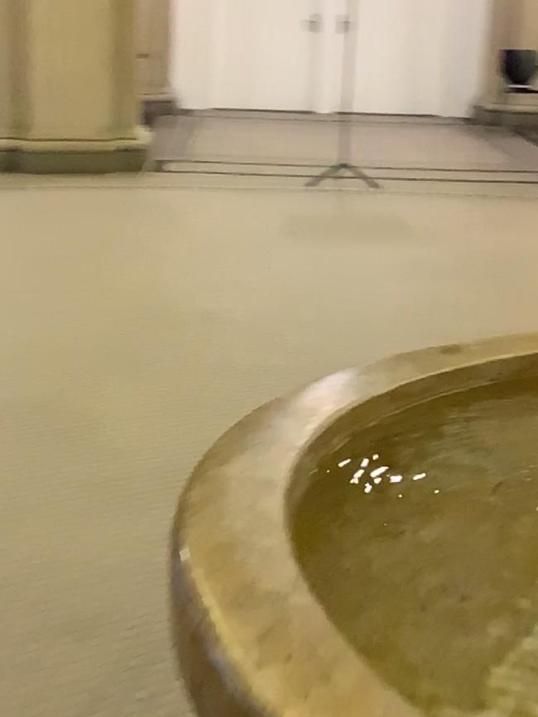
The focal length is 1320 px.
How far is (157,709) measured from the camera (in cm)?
260

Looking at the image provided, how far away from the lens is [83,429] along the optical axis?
13.5 ft

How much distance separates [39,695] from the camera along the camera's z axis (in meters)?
2.62

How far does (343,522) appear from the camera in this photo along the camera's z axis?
1781 millimetres

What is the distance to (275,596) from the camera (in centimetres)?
132

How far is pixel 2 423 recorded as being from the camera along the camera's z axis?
412 centimetres

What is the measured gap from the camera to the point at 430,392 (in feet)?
6.89
